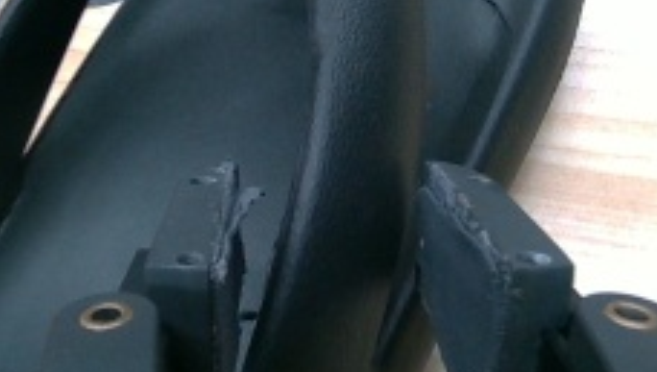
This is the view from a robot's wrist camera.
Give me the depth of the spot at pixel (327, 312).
Approx. 3.4 inches
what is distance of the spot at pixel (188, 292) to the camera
Approx. 2.8 inches
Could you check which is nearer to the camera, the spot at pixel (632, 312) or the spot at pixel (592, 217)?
The spot at pixel (632, 312)
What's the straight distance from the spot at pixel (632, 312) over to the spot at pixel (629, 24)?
Approx. 4.5 inches
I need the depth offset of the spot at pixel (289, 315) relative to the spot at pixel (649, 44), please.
Approx. -3.1 inches
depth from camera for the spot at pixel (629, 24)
Approx. 6.4 inches
